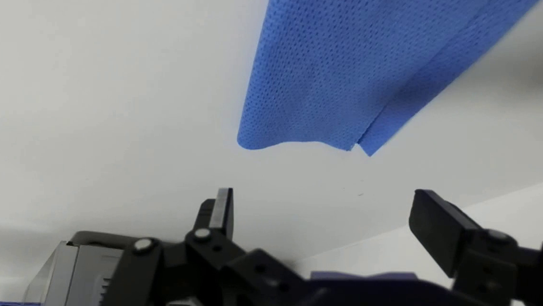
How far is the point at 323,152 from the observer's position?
354mm

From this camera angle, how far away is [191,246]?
10.9 cm

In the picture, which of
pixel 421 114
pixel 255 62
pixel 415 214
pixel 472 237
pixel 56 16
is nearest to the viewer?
pixel 472 237

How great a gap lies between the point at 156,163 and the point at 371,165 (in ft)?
0.748

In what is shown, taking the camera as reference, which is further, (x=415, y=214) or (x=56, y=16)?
(x=56, y=16)

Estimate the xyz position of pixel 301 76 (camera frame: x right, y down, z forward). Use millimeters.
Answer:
(22, -55, 255)

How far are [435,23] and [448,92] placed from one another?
8.3 centimetres

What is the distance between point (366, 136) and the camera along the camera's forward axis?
1.090ft

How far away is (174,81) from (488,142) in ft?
1.047

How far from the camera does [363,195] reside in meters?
0.459

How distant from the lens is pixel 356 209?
50.4 cm

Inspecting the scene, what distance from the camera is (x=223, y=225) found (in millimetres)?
125

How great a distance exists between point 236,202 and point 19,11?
0.300m

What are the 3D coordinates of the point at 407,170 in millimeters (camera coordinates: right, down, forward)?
(155, 20, 404)

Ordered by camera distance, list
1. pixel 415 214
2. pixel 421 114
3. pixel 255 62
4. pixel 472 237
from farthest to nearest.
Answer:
pixel 421 114, pixel 255 62, pixel 415 214, pixel 472 237

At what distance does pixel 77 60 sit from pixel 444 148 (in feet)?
1.123

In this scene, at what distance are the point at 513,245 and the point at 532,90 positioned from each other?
0.243 m

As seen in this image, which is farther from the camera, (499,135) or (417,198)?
(499,135)

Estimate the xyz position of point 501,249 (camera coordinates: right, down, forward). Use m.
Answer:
(0.075, 0.032, 0.116)

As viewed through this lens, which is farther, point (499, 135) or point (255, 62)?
point (499, 135)

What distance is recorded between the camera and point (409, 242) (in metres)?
0.616

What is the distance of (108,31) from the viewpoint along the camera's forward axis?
21.1cm

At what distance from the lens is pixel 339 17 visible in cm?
21.6
